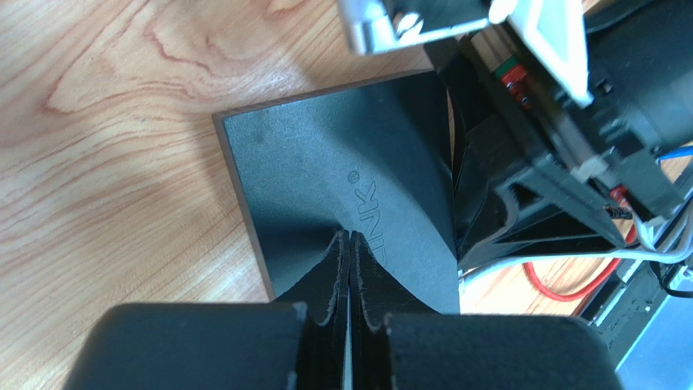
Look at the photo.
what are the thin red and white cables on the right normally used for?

They normally carry electrical power or signals between devices.

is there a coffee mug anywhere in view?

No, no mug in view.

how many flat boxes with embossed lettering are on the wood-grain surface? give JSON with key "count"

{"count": 1}

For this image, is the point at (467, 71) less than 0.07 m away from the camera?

no

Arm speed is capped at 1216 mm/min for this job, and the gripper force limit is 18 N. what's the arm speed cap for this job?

The arm speed is capped at 1216 mm/min.

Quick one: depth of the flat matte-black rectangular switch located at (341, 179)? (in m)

0.146 m

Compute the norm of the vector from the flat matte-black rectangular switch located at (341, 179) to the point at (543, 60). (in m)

0.082 m

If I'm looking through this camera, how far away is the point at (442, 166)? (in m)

0.171 m

